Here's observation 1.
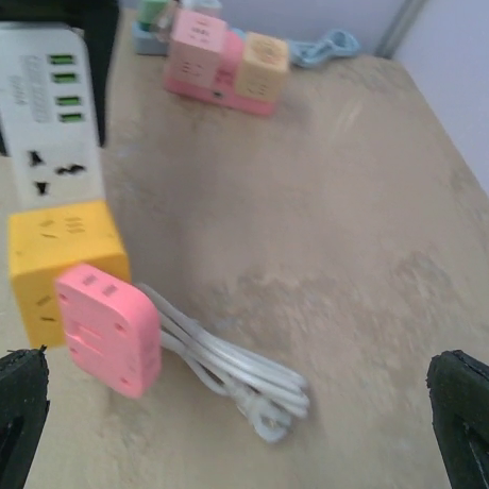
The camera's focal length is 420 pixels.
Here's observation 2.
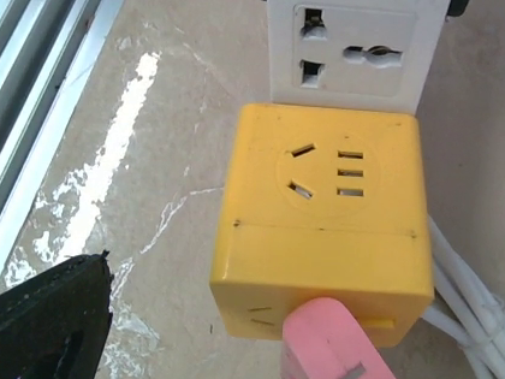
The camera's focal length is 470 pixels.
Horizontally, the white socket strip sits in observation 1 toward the left.
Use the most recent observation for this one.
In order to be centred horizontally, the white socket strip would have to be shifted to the left.
